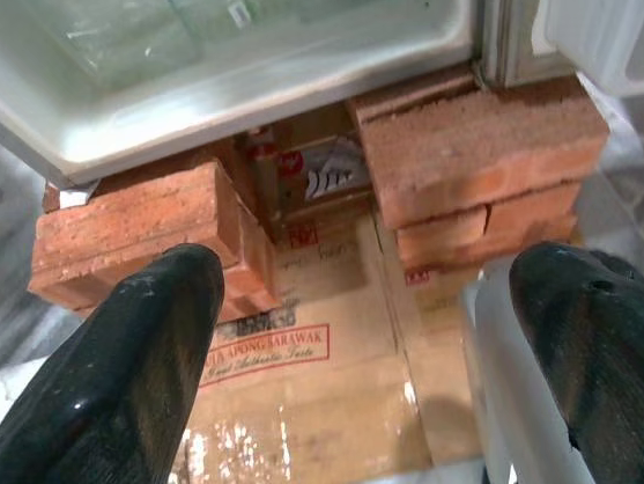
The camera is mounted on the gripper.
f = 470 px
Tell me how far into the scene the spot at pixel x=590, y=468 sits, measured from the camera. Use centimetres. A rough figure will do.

7 cm

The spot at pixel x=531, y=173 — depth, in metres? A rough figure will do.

0.42 m

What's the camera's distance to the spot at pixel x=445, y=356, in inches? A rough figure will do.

21 in

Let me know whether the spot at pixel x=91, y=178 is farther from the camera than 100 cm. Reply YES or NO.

NO

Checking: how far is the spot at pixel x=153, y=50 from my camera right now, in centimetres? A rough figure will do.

48 cm

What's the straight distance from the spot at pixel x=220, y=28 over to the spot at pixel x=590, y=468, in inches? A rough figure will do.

19 in

